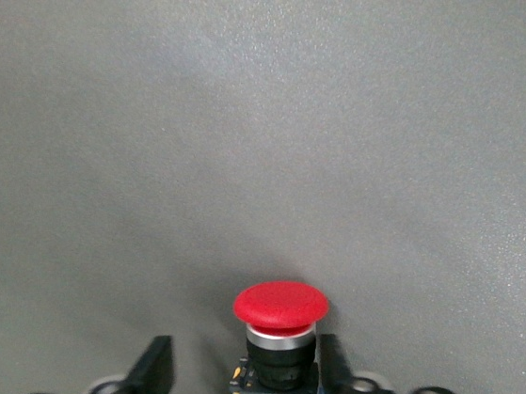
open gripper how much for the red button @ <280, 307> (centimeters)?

3.8 cm

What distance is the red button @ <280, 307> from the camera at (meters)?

The camera is 0.138 m from the red button @ <280, 307>.

